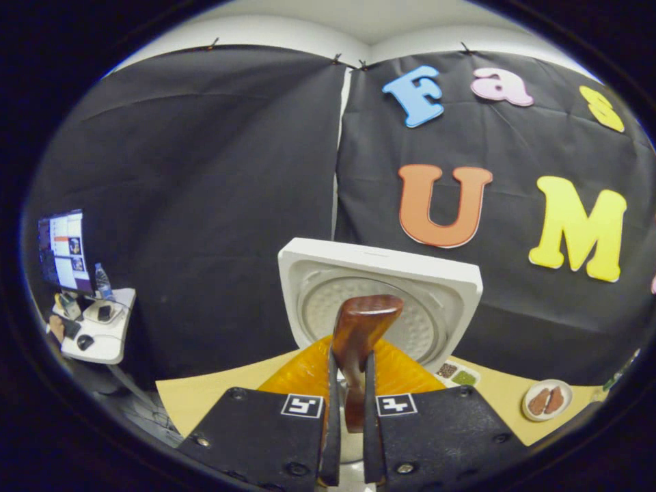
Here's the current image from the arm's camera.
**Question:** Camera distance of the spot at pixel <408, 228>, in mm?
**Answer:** 708 millimetres

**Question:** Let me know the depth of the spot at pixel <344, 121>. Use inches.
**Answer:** 34.4 inches

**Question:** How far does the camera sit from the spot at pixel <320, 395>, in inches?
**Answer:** 2.9 inches

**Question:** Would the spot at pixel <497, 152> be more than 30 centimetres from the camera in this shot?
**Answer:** yes

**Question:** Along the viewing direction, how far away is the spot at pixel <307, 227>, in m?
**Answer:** 0.855 metres

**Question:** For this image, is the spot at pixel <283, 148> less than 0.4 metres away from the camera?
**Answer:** no

